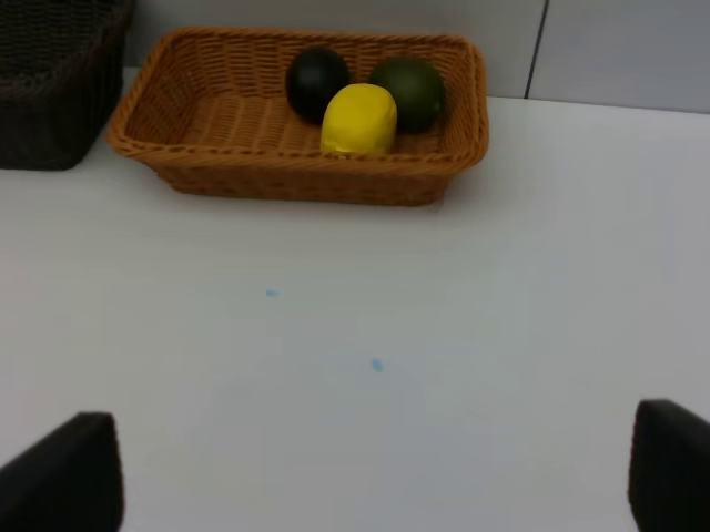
Query: Project the fingertip-to-orange-tan basket at column 300, row 180 vector onto the approach axis: how long is it?
Result: Around 40.6 centimetres to go.
Query: Sideways move to line up with the orange-tan basket at column 300, row 180, please.
Result: Approximately 4.6 centimetres left.
